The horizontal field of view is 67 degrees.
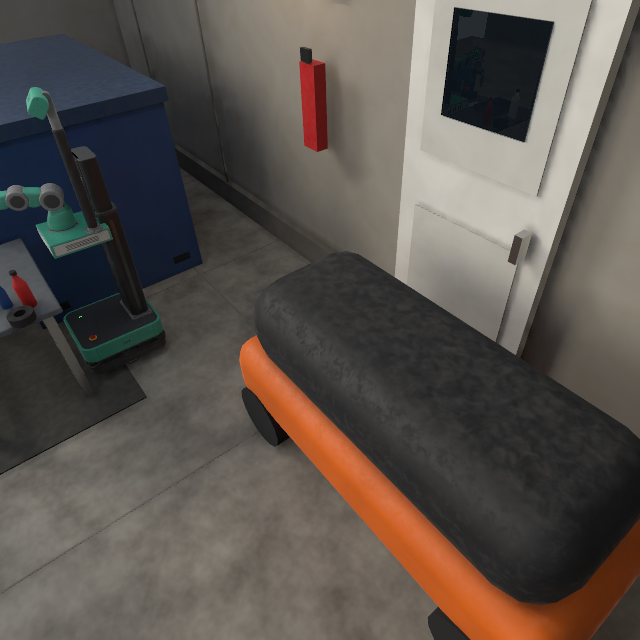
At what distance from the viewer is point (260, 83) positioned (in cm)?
354.8

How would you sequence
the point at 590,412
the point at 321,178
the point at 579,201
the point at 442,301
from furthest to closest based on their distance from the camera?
the point at 321,178 > the point at 442,301 > the point at 579,201 > the point at 590,412

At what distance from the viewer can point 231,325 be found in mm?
3444

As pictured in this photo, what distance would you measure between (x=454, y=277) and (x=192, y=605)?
2020 mm

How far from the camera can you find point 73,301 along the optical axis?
3505mm

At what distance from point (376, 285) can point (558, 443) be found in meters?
0.949

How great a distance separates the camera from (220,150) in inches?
181.02

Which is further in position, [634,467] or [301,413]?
[301,413]

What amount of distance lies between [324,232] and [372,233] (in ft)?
1.932

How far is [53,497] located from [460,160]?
2641 millimetres

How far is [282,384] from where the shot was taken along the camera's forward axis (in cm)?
225.1

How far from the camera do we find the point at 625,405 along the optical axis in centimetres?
226.5

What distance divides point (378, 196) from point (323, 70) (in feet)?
2.593

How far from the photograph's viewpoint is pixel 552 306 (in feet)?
7.711

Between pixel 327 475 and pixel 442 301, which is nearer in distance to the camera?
pixel 327 475

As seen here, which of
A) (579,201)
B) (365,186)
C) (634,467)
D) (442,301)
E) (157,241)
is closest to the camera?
(634,467)

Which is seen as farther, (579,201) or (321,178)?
(321,178)

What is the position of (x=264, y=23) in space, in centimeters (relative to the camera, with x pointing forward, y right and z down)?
(319.8, -36.8, -196.5)

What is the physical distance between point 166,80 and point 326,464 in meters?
4.453

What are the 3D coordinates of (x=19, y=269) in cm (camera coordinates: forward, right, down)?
(280.1, -174.4, -29.3)

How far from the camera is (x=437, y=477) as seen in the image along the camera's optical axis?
59.21 inches

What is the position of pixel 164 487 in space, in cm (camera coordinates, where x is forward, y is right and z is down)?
(251.8, -81.1, 87.4)

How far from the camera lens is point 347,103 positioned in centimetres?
289.1
